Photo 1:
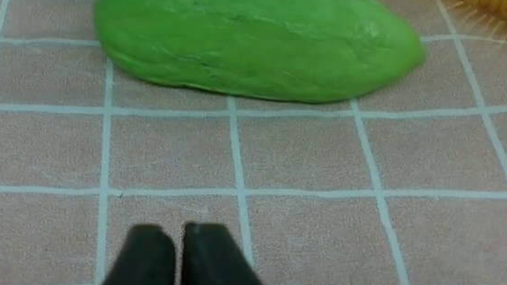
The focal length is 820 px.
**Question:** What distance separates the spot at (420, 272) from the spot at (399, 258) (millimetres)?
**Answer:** roughly 7 millimetres

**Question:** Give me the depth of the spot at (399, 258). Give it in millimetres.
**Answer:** roughly 274 millimetres

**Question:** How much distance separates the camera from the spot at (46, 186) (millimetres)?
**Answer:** roughly 278 millimetres

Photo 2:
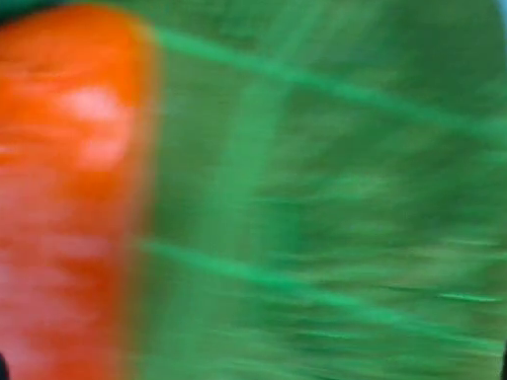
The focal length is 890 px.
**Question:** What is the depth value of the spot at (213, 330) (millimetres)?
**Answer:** roughly 179 millimetres

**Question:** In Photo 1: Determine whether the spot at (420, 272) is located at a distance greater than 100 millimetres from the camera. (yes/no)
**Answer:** yes

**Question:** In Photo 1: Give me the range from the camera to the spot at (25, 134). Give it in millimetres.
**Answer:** roughly 294 millimetres

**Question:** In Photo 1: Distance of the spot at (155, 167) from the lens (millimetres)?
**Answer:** roughly 290 millimetres

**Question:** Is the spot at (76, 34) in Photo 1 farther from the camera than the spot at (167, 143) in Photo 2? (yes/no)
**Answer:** yes

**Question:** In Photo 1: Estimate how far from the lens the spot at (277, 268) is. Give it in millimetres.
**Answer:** roughly 266 millimetres

